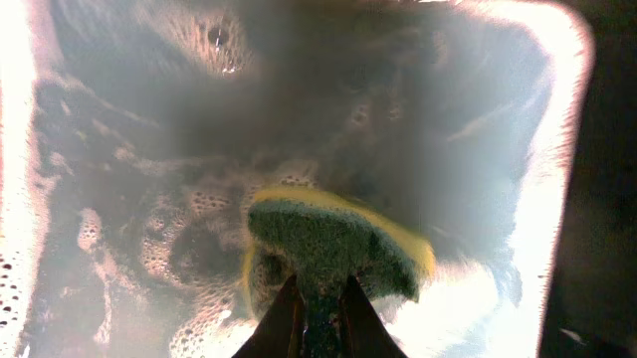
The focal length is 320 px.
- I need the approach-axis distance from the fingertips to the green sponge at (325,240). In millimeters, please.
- 6 mm.
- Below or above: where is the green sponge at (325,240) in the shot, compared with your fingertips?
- Above.
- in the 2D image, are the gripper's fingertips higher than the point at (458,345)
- Yes.
